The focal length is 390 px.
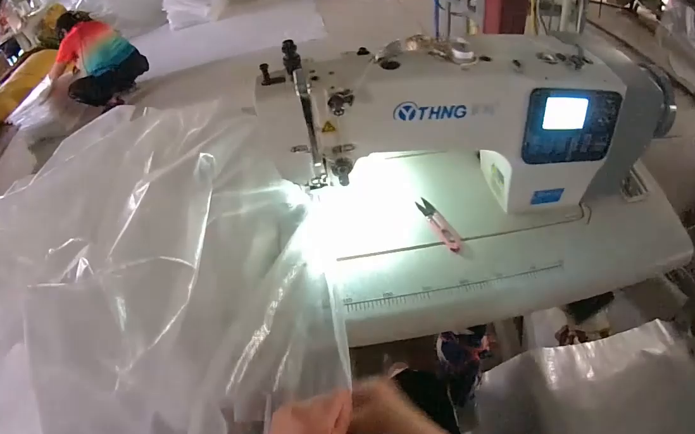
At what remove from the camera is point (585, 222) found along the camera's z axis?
50.7 cm

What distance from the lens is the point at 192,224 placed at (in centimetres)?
44.1

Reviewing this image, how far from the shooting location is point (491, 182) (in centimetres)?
54.5

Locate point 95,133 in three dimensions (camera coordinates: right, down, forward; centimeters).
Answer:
(-43.8, -15.7, 56.9)

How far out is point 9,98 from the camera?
1899 mm

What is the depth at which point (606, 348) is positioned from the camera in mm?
674

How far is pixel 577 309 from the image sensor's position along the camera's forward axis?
3.031 ft

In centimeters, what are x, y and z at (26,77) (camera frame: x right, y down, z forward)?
(-223.9, -106.8, 193.9)

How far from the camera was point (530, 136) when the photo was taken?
1.342 feet

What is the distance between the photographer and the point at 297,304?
450 millimetres

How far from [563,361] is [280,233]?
0.619 m

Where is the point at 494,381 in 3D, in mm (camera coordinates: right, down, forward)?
(319, 333, 719)

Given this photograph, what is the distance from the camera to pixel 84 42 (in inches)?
70.95

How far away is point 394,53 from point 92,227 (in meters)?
0.471

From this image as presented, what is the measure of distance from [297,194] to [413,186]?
174 mm

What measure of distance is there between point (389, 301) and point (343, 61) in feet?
0.941
